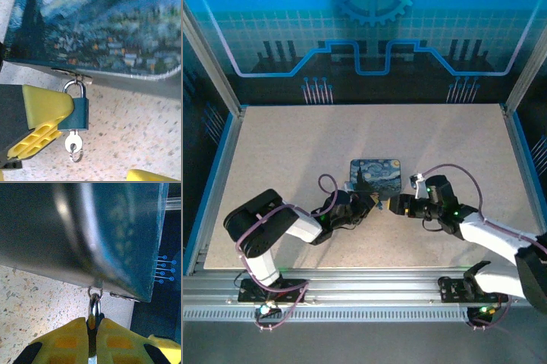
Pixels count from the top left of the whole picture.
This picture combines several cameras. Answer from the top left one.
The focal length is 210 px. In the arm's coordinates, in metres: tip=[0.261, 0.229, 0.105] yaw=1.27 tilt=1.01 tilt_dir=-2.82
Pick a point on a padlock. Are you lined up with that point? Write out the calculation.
Padlock: at (79, 114)
Spot straight below the gripper: (149, 173)
Error right in the image ≈ -0.031 m
Error up in the image ≈ 0.045 m
Image right, in the arm's axes = (cos(yaw), sin(yaw)) = (cos(1.27), sin(1.27)) = (0.296, 0.955)
Image up, in the arm's axes = (-sin(yaw), cos(yaw)) = (-0.955, 0.296)
Move = error right × image right + error up × image up = -0.031 × (0.296, 0.955) + 0.045 × (-0.955, 0.296) = (-0.052, -0.016) m
Target = tip + move = (0.261, 0.229) + (-0.052, -0.016) = (0.209, 0.213) m
Length of the move = √((-0.052)² + (-0.016)²) = 0.054 m
Lined up (within 0.02 m)? 0.054 ≥ 0.02, so no
